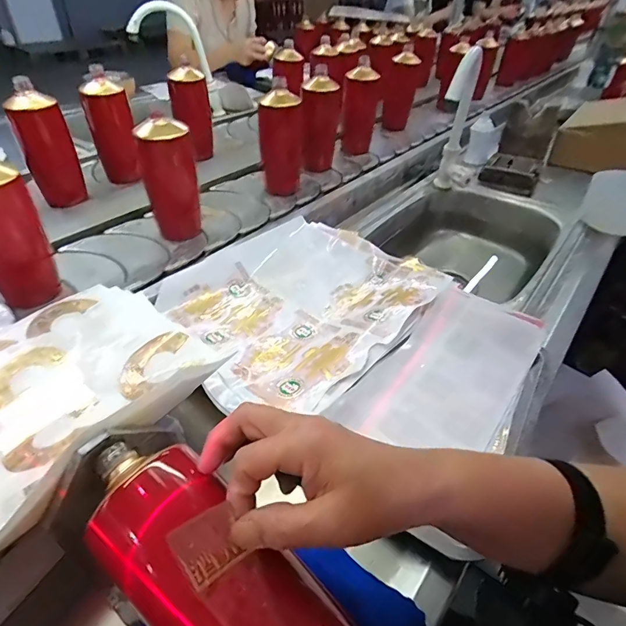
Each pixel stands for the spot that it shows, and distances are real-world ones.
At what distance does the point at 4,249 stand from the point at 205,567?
1.581 ft

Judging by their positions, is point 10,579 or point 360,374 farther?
point 360,374

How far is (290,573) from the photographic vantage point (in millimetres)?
251

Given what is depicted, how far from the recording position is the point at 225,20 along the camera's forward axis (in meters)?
1.663

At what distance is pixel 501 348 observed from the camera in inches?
20.50

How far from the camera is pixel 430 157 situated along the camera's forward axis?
1.127m

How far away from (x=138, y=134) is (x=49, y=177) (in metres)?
0.253

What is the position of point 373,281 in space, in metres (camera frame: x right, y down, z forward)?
(0.097, -0.050, 0.657)

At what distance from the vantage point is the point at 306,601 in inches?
9.63

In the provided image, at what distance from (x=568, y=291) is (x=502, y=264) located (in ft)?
0.769

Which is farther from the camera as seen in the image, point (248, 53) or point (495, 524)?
point (248, 53)

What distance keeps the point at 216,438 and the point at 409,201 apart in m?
0.892

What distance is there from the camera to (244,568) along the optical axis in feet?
0.754

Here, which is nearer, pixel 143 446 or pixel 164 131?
pixel 143 446

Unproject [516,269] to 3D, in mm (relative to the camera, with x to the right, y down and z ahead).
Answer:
(450, -96, 913)

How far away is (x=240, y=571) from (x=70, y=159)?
768 mm

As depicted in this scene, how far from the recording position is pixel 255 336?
54.9cm

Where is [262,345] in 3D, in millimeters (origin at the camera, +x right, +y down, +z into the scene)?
(-66, 42, 535)

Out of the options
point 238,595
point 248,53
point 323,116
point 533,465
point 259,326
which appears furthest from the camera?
point 248,53

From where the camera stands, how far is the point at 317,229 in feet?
2.367

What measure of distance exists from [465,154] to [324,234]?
72.1 cm

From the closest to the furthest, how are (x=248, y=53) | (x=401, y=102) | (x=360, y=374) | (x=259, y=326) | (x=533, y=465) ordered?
(x=533, y=465), (x=360, y=374), (x=259, y=326), (x=401, y=102), (x=248, y=53)

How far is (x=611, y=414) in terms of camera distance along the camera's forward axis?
0.910 metres
